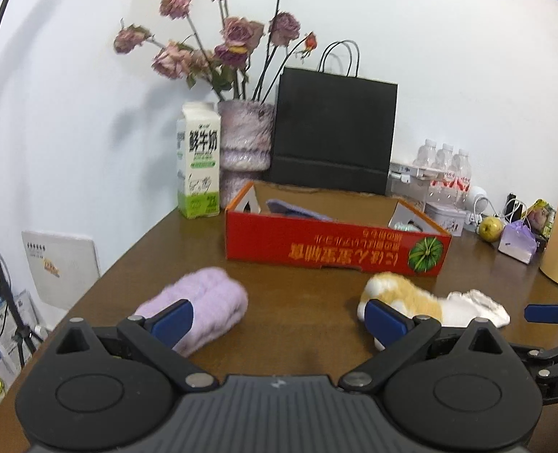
Question: What's the depth to the black paper bag at pixel (335, 131)?
Answer: 20.8 inches

Question: Find the distance between the yellow-and-white plush toy at pixel (399, 294) and the black paper bag at pixel (335, 131).
Answer: 16.0 inches

Question: Let me know the depth of pixel (125, 162).
Answer: 25.4 inches

Question: Determine whether the milk carton at pixel (198, 164) is positioned farther from the camera than the red cardboard box at pixel (335, 247). Write 1 for yes and 0 for no.
Answer: 1

Question: From where this photo was taken, how far away is the fluffy purple sock at pixel (205, 304)?
Answer: 7.9 inches

